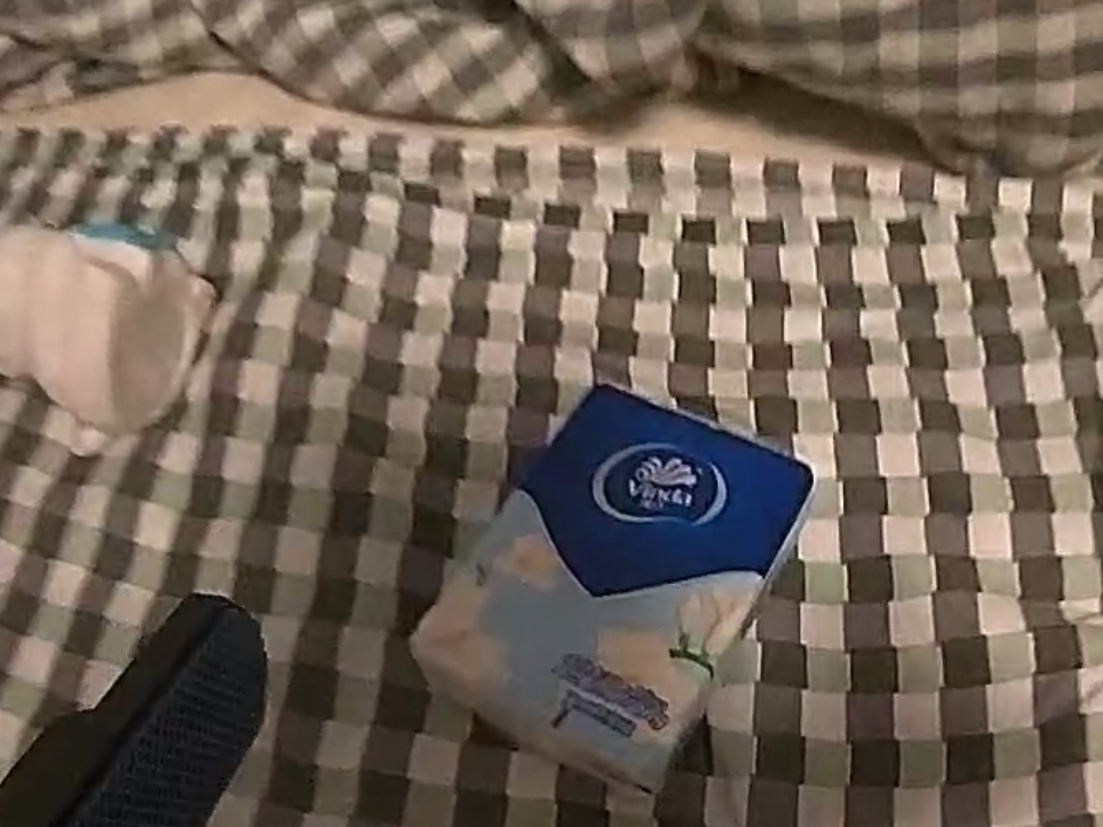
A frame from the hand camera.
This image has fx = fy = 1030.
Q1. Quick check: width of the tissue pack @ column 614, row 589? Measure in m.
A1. around 0.052 metres

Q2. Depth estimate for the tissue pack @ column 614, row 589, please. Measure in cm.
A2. around 18.4 centimetres

